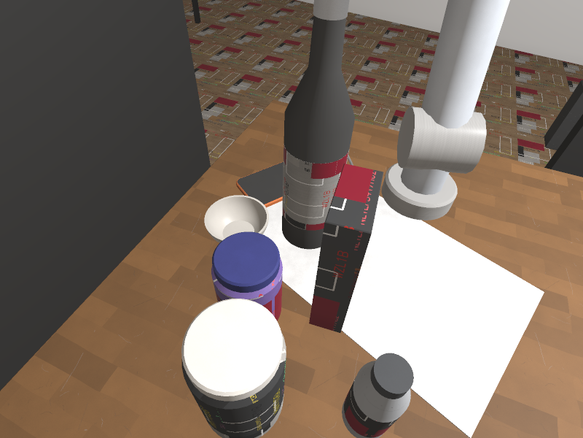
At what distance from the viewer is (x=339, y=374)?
14.86 inches

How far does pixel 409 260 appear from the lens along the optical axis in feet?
1.58

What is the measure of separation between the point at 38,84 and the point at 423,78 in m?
2.65

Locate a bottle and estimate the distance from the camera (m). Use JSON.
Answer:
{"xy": [378, 396], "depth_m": 0.271}

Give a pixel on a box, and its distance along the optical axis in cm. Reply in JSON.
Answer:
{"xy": [344, 244], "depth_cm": 29.6}

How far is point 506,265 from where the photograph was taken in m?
0.48

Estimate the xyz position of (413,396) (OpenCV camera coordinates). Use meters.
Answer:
(0.127, 0.184, 0.365)

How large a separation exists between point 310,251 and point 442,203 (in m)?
0.21

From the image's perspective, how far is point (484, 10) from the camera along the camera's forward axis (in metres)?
0.38

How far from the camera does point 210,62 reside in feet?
8.77

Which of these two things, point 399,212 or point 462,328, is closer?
point 462,328

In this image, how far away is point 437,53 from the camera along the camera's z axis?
1.412 feet

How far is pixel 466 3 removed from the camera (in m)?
0.39

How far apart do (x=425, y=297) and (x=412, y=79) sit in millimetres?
2543

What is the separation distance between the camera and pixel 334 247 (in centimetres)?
30.3

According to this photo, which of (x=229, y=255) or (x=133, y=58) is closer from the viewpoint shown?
(x=229, y=255)

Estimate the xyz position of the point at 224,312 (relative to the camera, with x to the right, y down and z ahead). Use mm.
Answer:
(-52, 73, 275)

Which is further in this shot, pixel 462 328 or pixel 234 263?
pixel 462 328

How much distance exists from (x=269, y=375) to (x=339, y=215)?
13.2 cm

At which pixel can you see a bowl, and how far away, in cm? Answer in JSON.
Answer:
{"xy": [235, 217], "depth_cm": 51.6}
